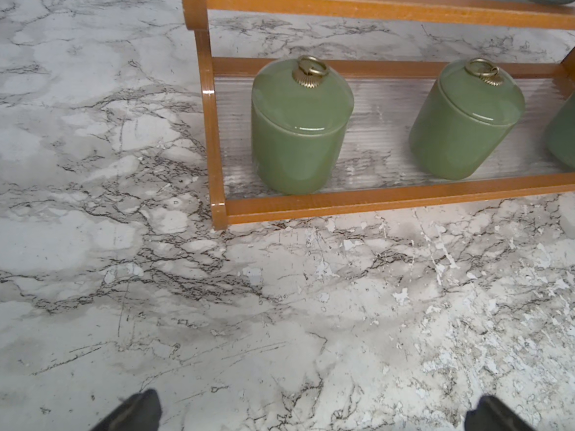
Compute the lateral displacement of the green jar near <473, 106> from the center of the fingertips. A rough figure will do. Use a full sentence.
Answer:
To line the gripper up with the green jar near <473, 106>, it needs to move 13 cm to the right.
Distance from the jaw tips to the green jar near <473, 106> along the approach axis? A rough figure will do. Use a full sentence.
Answer:
Along where the gripper points, the separation between its tips and the green jar near <473, 106> is 21 cm.
